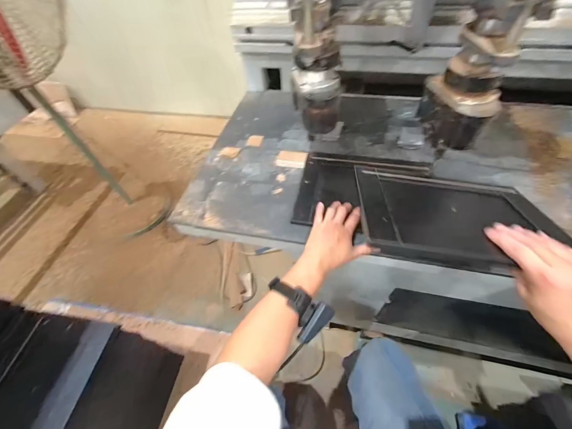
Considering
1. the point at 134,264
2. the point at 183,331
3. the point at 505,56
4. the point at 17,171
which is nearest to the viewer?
the point at 505,56

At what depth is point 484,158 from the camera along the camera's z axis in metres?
0.616

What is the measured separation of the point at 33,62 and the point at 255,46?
82.6 cm

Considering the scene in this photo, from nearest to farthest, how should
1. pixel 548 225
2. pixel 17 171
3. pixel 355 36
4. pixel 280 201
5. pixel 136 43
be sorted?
pixel 548 225 → pixel 280 201 → pixel 355 36 → pixel 17 171 → pixel 136 43

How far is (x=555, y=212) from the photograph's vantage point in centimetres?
52.8

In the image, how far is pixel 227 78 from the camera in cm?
199.1

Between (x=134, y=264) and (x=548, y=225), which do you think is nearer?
(x=548, y=225)

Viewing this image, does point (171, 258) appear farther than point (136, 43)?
No

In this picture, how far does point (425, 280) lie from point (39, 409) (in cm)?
90.8

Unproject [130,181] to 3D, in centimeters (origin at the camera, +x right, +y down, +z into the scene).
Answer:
(-97.1, -20.4, 168.7)

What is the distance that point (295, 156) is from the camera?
25.58 inches

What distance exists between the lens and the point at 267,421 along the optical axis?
31.6 centimetres

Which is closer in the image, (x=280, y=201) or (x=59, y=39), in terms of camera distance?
(x=280, y=201)

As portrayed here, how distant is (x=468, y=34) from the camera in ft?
1.265

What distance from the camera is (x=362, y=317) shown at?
1.012m

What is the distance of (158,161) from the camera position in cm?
187.8

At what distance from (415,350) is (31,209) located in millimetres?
2221

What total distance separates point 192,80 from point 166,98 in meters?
0.262

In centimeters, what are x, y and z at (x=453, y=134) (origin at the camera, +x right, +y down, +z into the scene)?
(29.8, -14.1, 47.5)

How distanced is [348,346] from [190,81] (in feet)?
6.683

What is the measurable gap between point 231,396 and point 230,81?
2096 millimetres

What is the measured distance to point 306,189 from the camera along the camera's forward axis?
586 millimetres

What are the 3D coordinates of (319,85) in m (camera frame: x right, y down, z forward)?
(0.063, -0.241, 0.502)
